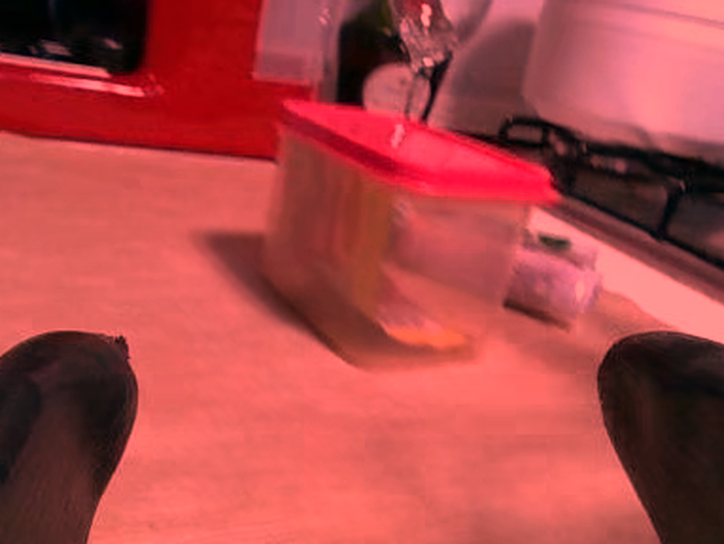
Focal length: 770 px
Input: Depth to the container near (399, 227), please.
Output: 22.5 cm
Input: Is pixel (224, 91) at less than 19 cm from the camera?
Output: Nope
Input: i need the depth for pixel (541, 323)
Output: 30.4 cm
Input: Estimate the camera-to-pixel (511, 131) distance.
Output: 69.6 cm
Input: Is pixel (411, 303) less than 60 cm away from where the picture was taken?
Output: Yep
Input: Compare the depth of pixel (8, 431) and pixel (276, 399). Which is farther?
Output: Pixel (276, 399)
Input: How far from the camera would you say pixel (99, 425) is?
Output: 8.6 cm
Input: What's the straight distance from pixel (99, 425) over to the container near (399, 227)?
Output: 14.8 cm
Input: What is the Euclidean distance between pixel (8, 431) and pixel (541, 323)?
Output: 25.8 cm
